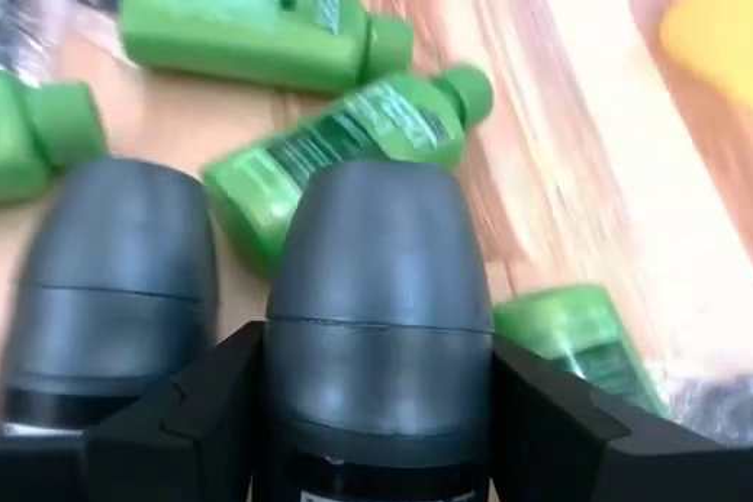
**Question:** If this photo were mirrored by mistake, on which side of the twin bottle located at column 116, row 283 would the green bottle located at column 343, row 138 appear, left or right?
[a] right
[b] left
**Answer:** b

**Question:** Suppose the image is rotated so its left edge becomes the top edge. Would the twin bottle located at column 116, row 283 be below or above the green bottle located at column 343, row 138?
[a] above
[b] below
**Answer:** a

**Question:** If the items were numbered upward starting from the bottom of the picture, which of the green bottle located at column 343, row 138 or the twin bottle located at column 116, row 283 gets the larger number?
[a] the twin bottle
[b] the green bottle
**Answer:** b

